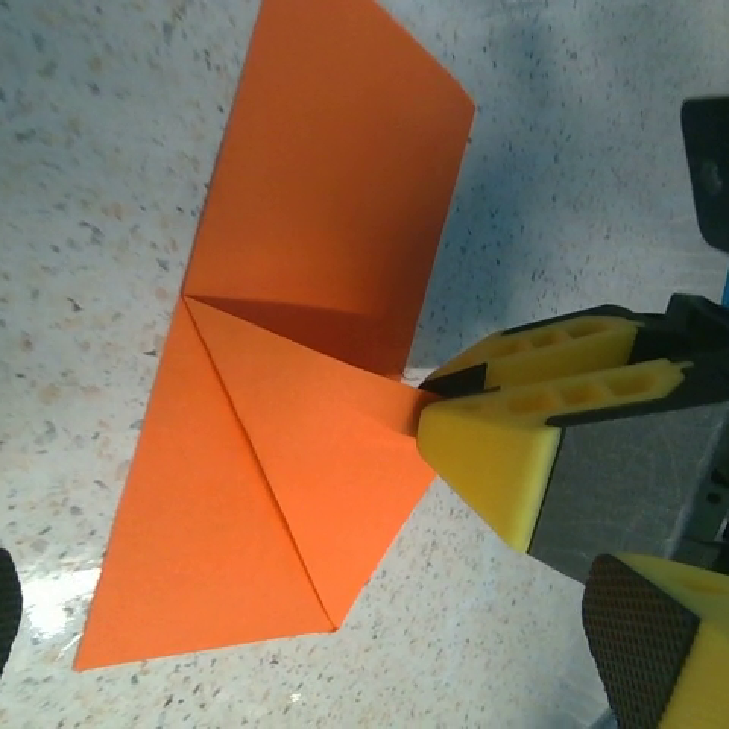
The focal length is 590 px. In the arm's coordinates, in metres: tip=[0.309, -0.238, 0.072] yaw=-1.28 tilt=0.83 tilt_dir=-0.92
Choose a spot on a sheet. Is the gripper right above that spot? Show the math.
Sheet: pixel (307, 304)
Going straight down, the gripper lands at: (110, 474)
Gap right in the picture ≈ 0.063 m
Gap up in the picture ≈ 0.034 m
Picture right, in the arm's axes = (cos(yaw), sin(yaw)) = (cos(-1.28), sin(-1.28)) = (0.287, -0.958)
Picture up, in the arm's axes = (-sin(yaw), cos(yaw)) = (0.958, 0.287)
Move = gap right × picture right + gap up × picture up = 0.063 × (0.287, -0.958) + 0.034 × (0.958, 0.287) = (0.051, -0.051) m
Goal = tip + move = (0.309, -0.238) + (0.051, -0.051) = (0.360, -0.289) m
Distance to move = √(0.051² + (-0.051)²) = 0.072 m
Lined up (within 0.02 m)? 0.072 ≥ 0.02, so no
